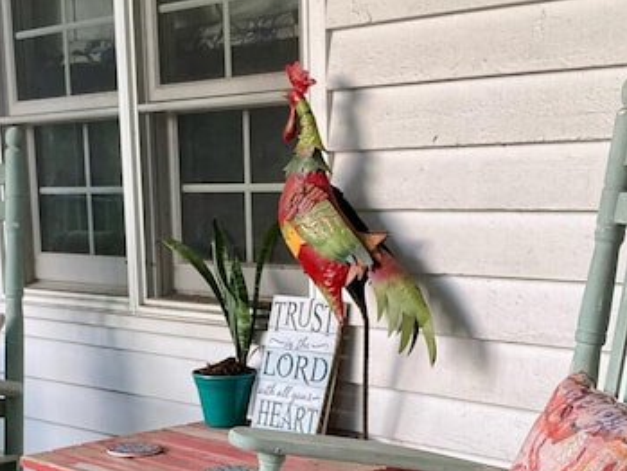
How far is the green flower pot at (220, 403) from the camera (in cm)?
284.6
